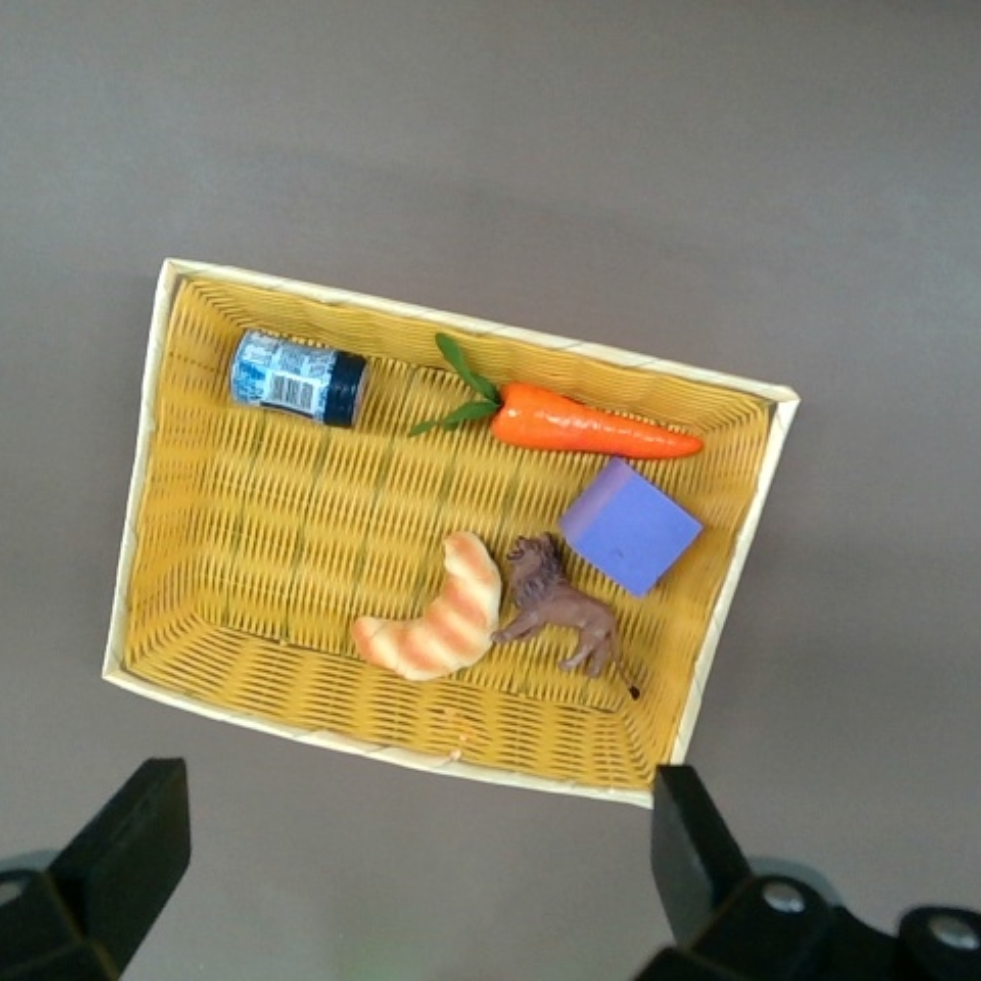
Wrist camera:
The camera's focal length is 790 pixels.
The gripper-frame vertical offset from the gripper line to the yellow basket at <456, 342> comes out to 109 mm up.
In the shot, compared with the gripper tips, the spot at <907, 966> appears lower.
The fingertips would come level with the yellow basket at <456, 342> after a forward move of 263 mm.
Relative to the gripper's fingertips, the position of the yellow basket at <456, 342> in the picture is higher.
